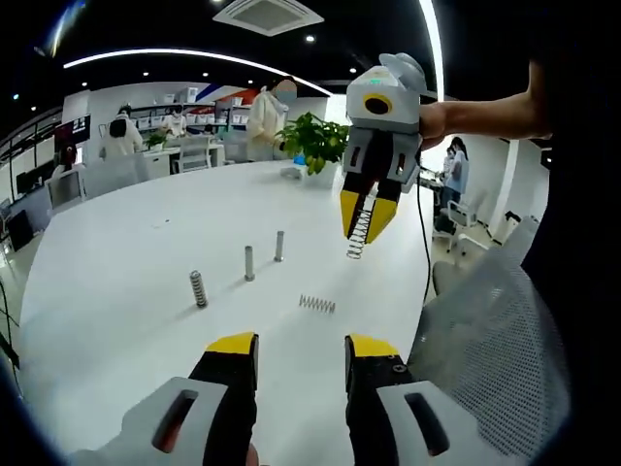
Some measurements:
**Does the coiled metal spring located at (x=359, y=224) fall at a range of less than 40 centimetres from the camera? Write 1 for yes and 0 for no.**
1

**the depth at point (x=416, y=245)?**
Approx. 51 centimetres

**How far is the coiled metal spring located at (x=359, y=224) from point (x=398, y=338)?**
Approx. 18 centimetres

